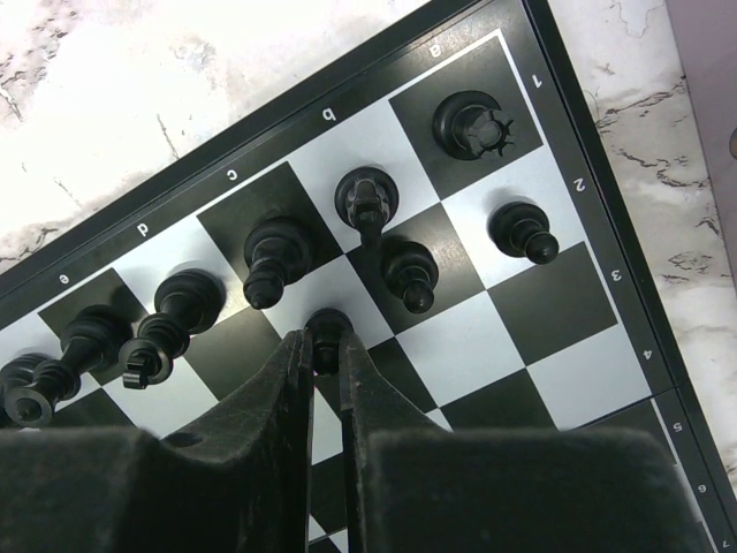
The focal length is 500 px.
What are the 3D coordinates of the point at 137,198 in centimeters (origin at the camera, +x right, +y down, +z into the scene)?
(-6.7, -2.2, 14.1)

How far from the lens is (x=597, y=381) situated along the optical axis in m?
0.168

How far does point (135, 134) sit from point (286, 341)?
3.16 inches

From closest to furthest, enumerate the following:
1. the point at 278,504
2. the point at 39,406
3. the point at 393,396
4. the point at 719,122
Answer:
the point at 278,504 < the point at 393,396 < the point at 39,406 < the point at 719,122

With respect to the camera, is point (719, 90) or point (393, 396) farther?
point (719, 90)

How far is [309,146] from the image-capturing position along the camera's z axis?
0.449 feet

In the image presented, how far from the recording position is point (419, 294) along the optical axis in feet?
0.432

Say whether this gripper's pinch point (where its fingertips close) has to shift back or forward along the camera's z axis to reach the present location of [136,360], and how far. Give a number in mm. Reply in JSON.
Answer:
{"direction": "back", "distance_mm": 35}

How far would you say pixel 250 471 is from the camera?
0.176 feet

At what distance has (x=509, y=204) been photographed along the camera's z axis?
0.475 feet

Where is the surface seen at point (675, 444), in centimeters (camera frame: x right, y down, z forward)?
(10.8, 5.9, 17.9)

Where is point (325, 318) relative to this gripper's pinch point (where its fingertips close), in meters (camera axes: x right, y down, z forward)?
(-0.001, -0.007, 0.004)

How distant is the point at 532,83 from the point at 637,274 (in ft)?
0.220

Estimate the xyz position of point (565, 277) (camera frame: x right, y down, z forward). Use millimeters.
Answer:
(60, 0, 154)

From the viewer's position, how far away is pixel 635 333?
162 millimetres

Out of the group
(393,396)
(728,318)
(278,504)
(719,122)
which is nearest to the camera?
(278,504)

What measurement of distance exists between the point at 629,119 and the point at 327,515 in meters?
0.170

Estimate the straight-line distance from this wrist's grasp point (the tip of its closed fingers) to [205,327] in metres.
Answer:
0.037

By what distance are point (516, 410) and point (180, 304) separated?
0.115 meters

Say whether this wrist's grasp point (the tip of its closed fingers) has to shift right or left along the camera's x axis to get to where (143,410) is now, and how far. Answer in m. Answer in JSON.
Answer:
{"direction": "left", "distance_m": 0.065}

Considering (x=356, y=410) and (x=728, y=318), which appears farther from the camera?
(x=728, y=318)

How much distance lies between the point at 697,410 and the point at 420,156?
0.131m

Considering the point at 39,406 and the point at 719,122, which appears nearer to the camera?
the point at 39,406

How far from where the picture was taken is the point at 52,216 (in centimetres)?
15.8

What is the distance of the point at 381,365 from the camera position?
16.3cm

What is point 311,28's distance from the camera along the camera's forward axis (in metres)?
0.141

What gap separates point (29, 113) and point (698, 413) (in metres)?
0.239
